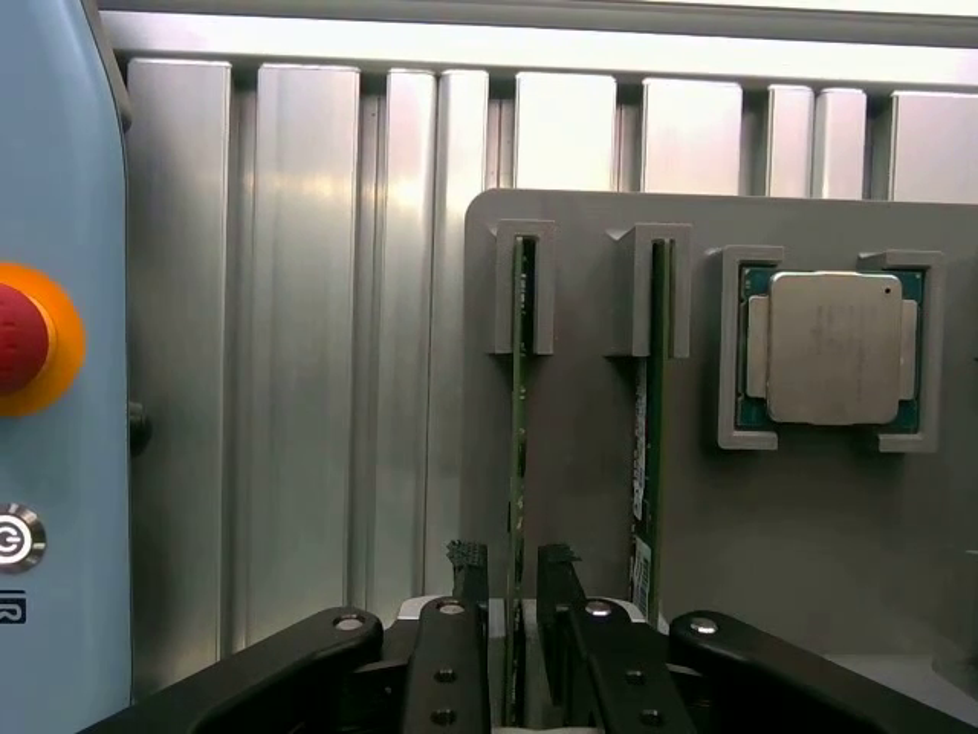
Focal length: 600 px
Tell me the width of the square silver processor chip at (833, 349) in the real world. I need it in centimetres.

About 3.8 cm.

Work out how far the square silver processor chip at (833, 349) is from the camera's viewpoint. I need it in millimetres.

Its depth is about 168 mm.

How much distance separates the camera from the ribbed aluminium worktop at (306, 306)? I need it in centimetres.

The depth is 18.6 cm.

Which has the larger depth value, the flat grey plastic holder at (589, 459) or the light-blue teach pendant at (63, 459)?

It would be the flat grey plastic holder.

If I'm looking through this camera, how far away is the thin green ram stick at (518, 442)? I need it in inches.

Around 6.5 in.

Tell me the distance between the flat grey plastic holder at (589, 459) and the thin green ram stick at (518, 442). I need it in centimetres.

roughly 2.9 cm

